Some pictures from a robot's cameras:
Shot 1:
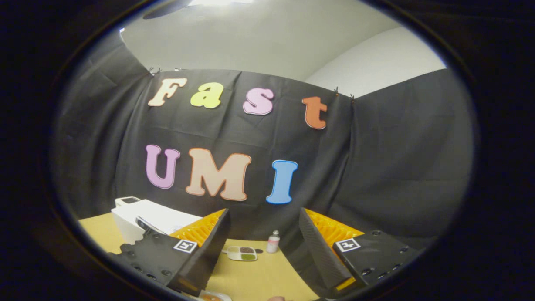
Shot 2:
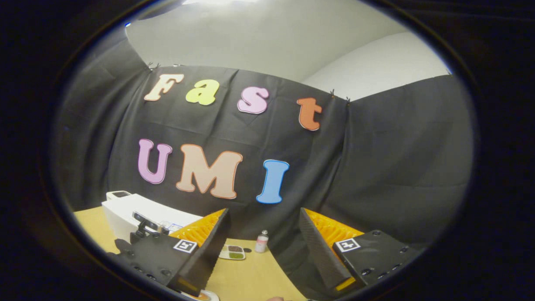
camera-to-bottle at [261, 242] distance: 62.2 cm
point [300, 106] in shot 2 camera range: 92.1 cm
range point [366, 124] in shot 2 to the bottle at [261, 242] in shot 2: 107.1 cm
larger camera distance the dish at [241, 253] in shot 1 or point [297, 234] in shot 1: point [297, 234] in shot 1
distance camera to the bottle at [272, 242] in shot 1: 62.4 cm
